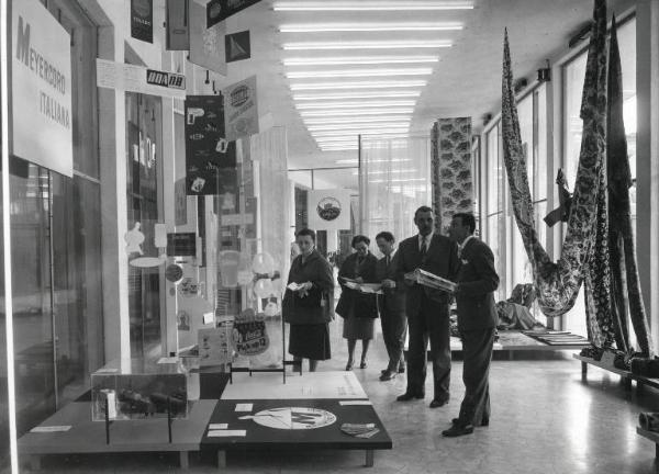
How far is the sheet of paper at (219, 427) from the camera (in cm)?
406.2
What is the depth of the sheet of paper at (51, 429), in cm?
399.6
